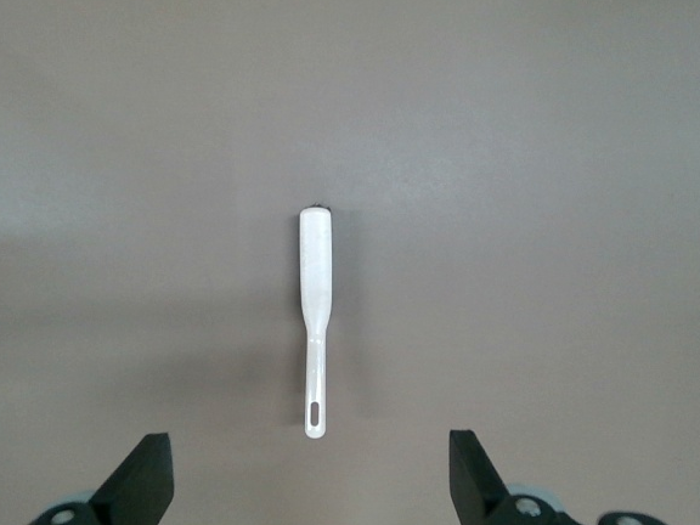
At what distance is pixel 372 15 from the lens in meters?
0.602

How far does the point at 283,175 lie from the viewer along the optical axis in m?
0.616

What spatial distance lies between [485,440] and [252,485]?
33.1cm

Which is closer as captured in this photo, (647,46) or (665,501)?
(647,46)

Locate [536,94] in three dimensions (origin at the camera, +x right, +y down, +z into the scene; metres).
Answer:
(0.244, -0.220, 0.618)

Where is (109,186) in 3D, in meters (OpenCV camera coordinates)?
(-0.315, -0.100, 0.609)

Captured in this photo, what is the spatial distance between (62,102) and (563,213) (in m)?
0.672

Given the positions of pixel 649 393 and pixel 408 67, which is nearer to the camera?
pixel 408 67

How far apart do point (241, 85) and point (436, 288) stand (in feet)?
1.210

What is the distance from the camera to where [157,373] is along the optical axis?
631 mm

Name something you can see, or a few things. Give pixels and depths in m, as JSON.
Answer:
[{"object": "brush", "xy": [312, 304], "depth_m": 0.585}]

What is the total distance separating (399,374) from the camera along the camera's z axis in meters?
0.642

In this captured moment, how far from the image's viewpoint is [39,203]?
0.608 meters

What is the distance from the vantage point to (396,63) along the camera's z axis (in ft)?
1.996

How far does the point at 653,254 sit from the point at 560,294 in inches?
5.39

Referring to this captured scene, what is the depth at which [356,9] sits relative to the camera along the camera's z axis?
601 mm

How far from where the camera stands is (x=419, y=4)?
603 mm
